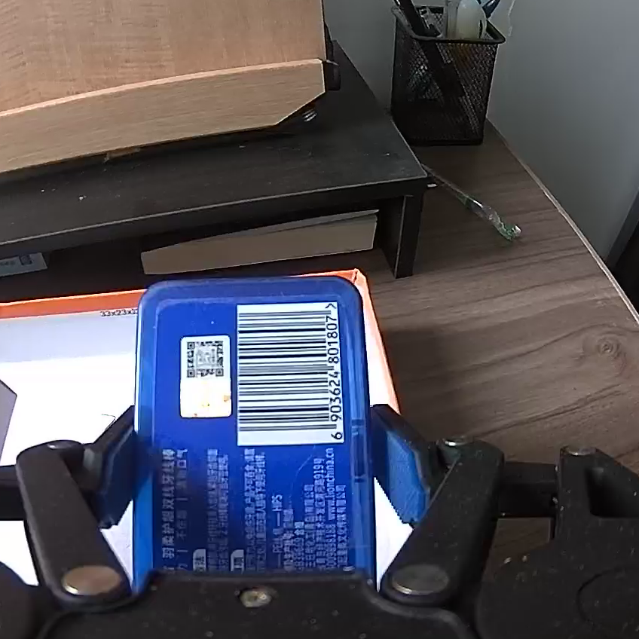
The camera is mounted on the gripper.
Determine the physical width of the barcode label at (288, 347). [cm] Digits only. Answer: 2.3
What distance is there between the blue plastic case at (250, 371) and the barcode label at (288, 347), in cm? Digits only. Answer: 1.0
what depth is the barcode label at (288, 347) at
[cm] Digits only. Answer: 12.4
